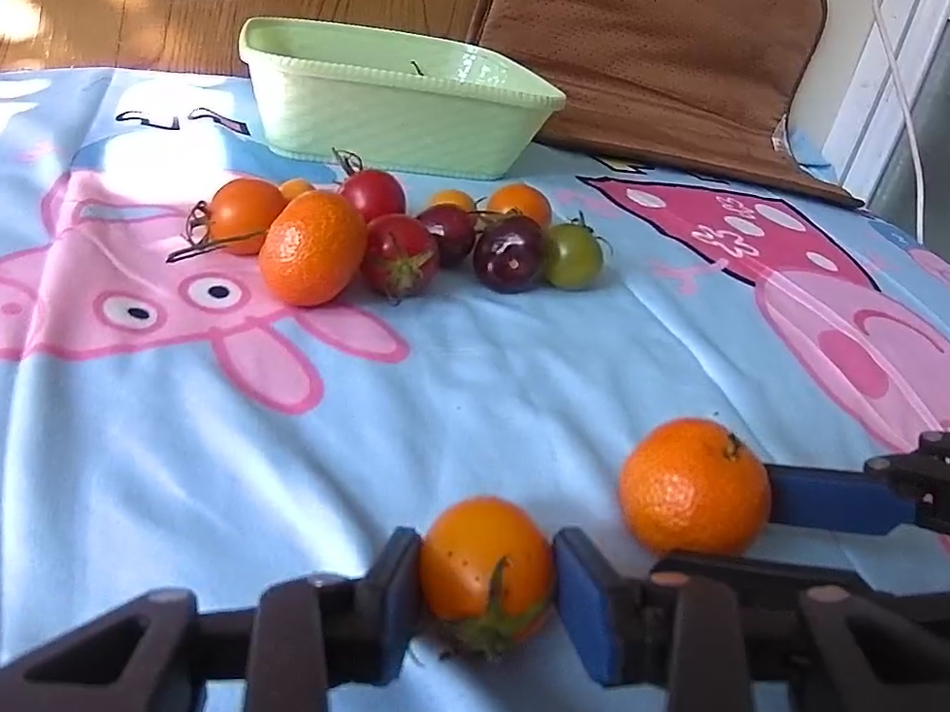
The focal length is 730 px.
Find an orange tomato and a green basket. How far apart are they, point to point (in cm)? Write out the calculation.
Orange tomato: pixel (485, 571), depth ≈ 13.8 cm
Green basket: pixel (383, 111), depth ≈ 33.0 cm
Offset in the image plane ≈ 17.5 cm
Depth offset = 33.0 - 13.8 = 19.2 cm
Straight-line distance = sqrt(offset in the image plane^2 + depth offset^2) = sqrt(17.5^2 + 19.2^2) = 26.0 cm
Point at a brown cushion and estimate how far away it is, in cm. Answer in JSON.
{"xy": [655, 23], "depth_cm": 59.2}
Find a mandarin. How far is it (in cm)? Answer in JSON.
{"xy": [312, 248], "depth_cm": 22.1}
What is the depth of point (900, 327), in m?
0.39
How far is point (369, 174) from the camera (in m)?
0.28
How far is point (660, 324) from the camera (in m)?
0.29
